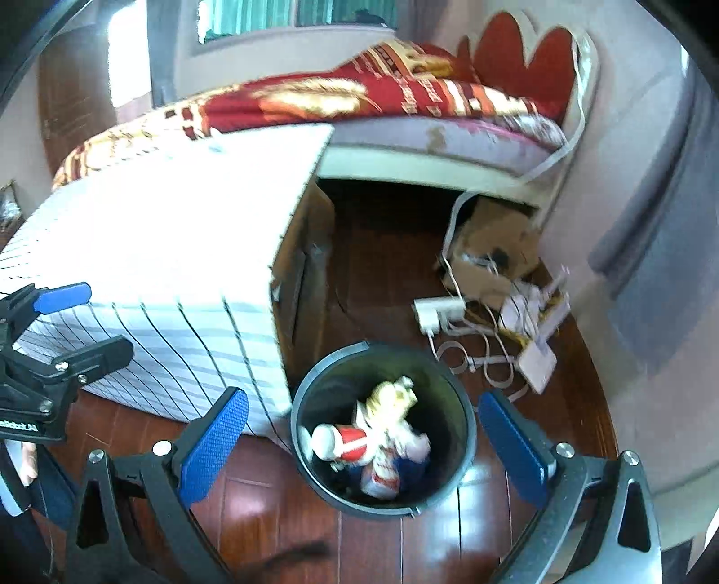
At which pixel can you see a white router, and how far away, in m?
(537, 360), 0.618 m

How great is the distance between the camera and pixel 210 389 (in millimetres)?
314

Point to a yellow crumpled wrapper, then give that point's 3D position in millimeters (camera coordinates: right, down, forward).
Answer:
(389, 398), at (43, 142, 424)

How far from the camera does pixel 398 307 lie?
76.0 cm

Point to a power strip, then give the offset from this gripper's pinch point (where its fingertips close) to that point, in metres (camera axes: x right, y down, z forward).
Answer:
(438, 310), offset (0.195, -0.034, 0.564)

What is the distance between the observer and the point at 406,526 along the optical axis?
1.347 feet

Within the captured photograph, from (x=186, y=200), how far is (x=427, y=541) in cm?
69.9

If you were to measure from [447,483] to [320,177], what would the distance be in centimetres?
75.9

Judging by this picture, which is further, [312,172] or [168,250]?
[312,172]

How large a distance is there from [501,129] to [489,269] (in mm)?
428

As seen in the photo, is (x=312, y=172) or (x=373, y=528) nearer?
(x=312, y=172)

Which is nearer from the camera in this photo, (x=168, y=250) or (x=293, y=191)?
(x=168, y=250)

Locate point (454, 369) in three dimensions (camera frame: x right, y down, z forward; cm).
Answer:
(22.4, 14.6, 63.9)

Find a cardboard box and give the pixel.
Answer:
(494, 256)

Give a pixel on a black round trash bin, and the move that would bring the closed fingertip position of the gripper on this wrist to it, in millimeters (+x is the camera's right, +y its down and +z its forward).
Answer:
[463,431], offset (134, 127, 197)

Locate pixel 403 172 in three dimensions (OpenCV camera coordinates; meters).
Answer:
(0.113, -0.382, 0.695)

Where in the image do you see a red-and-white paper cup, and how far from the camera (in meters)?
(342, 445), 0.363 meters

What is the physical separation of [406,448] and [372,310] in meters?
0.417

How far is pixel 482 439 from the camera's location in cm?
53.1

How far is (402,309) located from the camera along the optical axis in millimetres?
755

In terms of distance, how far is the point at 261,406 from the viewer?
1.078 ft

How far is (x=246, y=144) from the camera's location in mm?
425

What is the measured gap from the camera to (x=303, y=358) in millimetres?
557
